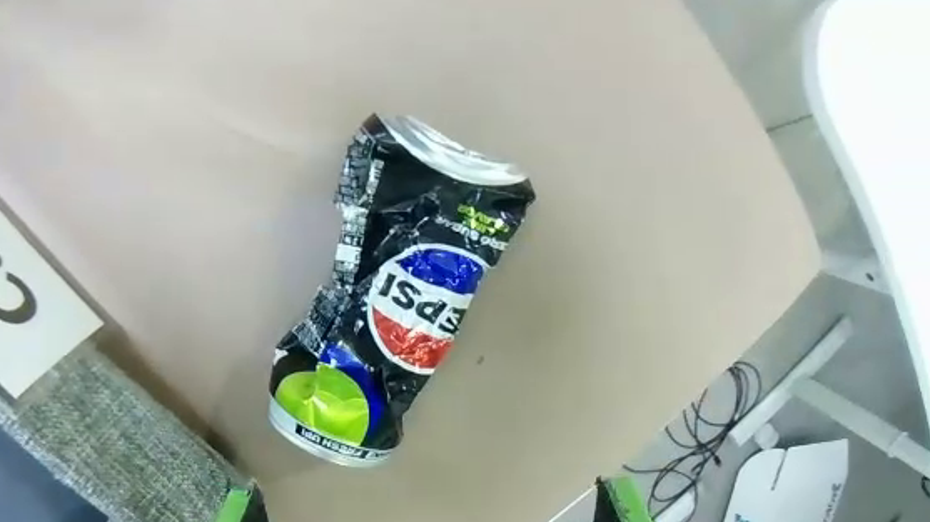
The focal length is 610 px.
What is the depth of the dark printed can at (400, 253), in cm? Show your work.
Real size ≈ 11.6 cm
Edge pixels: (304, 447), (455, 144)
Size in the image = √((455 - 304)² + (447 - 144)²) = 339 px
Depth = focal length · real size / size in the image = 610 · 11.6 / 339 = 20.9 cm
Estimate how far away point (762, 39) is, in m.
1.04
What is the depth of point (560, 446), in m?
0.28
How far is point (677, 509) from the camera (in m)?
1.35
